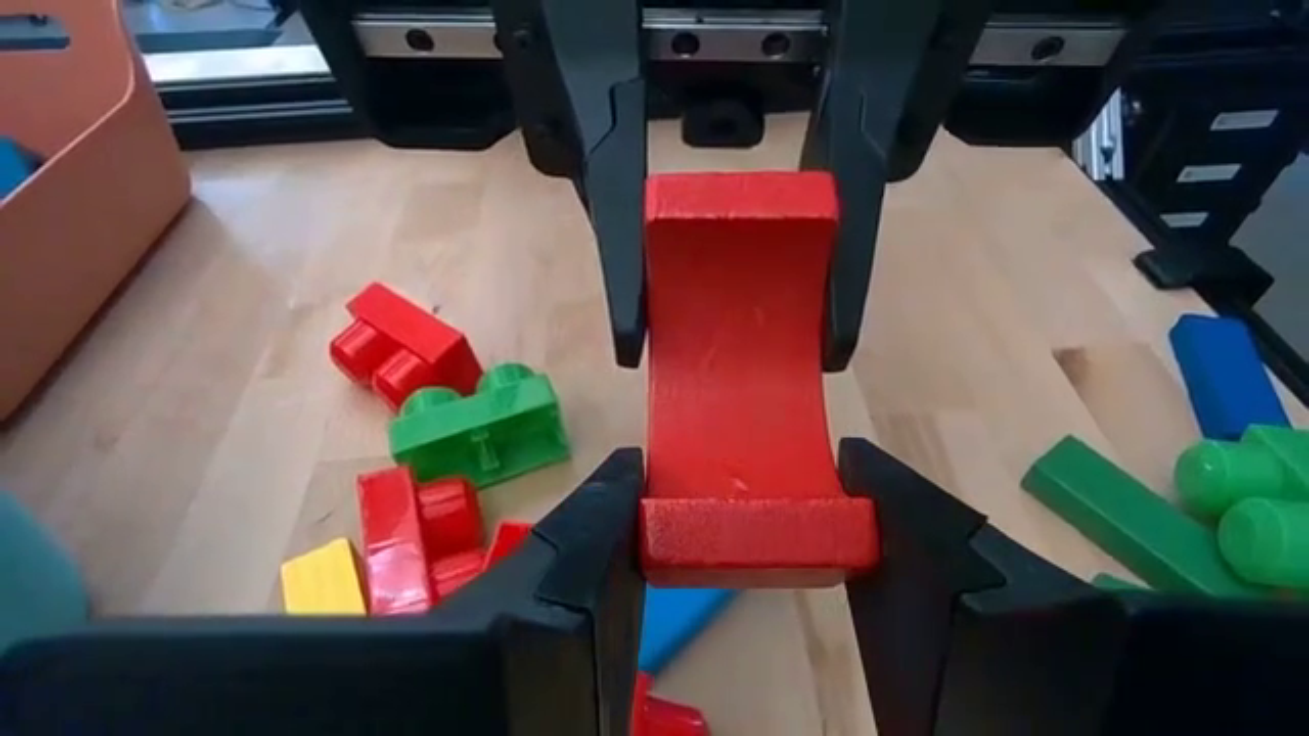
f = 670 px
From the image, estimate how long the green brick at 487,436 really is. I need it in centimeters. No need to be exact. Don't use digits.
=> Six centimetres
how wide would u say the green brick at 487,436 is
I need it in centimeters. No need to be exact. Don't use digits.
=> Four centimetres
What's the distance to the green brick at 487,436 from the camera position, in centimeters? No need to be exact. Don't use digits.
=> Twenty-five centimetres
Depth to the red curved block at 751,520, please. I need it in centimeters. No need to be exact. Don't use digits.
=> Eight centimetres
